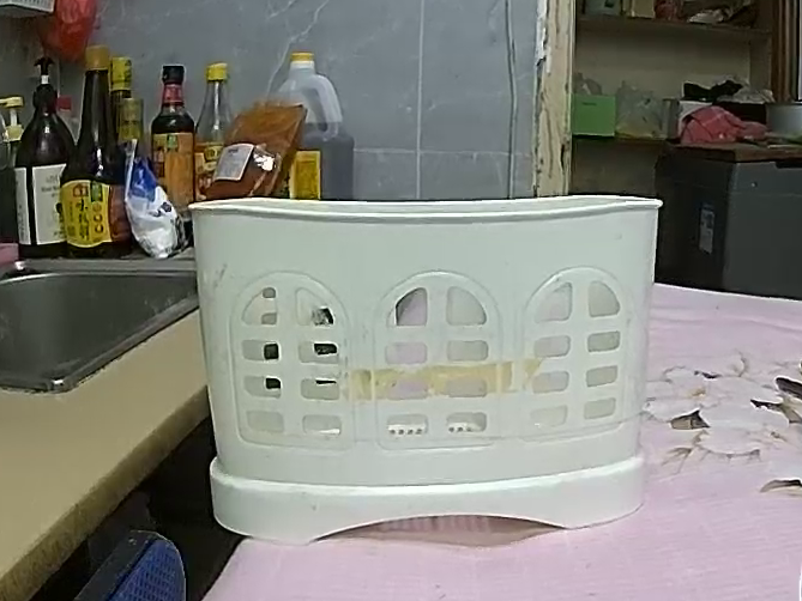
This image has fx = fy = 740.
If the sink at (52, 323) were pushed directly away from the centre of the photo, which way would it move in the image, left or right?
left
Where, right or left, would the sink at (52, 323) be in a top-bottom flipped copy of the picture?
left
